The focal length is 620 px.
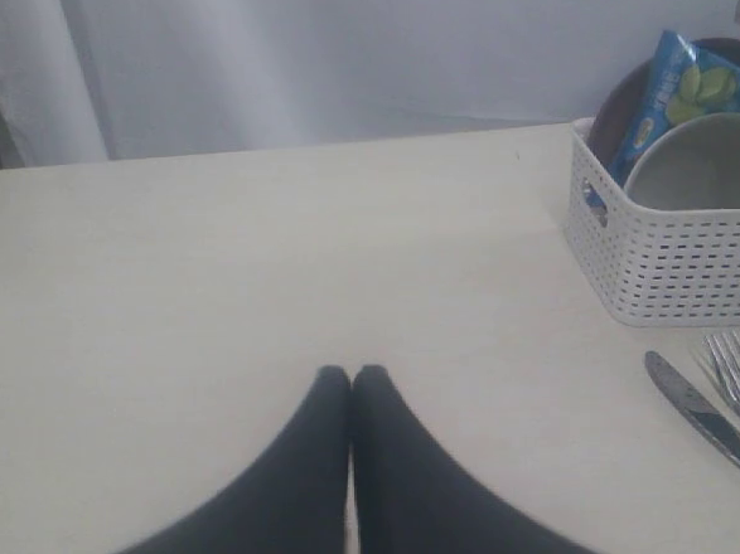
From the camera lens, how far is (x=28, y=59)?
86.5 centimetres

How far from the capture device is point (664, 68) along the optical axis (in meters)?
0.41

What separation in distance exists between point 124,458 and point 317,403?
0.958 feet

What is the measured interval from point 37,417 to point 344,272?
229mm

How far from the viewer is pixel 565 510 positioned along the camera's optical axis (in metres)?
0.31

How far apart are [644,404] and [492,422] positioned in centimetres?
8.9

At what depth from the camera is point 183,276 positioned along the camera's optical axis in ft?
1.61

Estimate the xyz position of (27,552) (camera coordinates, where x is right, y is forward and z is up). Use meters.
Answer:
(-0.166, 0.304, -0.133)

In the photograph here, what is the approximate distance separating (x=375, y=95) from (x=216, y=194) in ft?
1.41

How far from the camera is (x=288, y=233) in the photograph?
0.54m

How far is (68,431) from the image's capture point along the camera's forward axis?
0.36 m

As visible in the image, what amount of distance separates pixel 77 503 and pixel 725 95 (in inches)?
17.67

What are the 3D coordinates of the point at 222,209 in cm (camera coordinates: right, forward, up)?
(-13.8, 57.6, 6.3)

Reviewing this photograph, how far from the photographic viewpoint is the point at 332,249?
51.3 cm

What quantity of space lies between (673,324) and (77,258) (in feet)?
1.49

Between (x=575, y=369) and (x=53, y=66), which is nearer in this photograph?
(x=575, y=369)

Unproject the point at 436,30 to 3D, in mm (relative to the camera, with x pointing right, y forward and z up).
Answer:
(97, 896, 357)

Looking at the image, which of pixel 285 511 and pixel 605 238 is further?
pixel 605 238

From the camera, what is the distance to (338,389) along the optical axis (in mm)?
103

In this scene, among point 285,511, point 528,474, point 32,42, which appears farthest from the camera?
point 32,42

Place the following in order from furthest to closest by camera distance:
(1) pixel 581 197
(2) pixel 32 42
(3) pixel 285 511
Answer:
(2) pixel 32 42
(1) pixel 581 197
(3) pixel 285 511

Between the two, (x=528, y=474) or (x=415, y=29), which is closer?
(x=528, y=474)

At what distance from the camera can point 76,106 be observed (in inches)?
35.65
